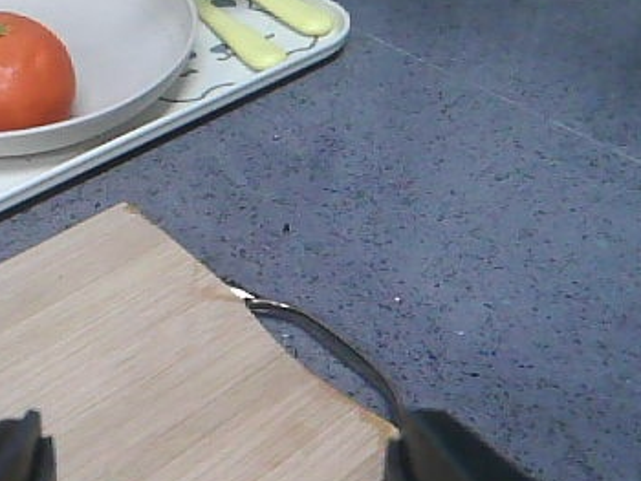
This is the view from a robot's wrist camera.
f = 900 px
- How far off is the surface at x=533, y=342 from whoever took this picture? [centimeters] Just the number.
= 36.1
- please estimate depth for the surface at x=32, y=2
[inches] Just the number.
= 21.6
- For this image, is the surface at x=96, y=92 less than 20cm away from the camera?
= No.
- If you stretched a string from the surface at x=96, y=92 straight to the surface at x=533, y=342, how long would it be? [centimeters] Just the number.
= 26.5
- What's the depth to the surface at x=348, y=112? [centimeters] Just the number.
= 47.7
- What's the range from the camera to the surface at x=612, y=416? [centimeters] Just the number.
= 33.7
